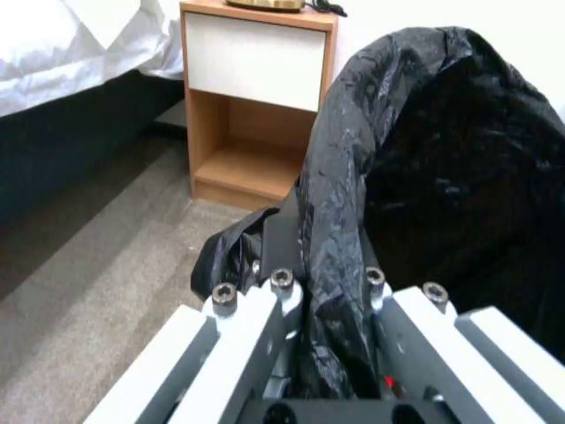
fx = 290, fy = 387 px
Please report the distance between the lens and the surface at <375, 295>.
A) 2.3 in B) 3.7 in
B) 3.7 in
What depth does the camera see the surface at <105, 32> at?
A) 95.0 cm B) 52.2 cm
B) 52.2 cm
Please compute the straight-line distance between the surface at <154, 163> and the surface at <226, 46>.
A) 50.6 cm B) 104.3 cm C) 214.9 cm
A) 50.6 cm
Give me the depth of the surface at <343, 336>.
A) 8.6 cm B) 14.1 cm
A) 8.6 cm
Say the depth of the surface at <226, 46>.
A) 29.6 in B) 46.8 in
A) 29.6 in
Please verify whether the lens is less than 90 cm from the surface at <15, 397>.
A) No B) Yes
B) Yes
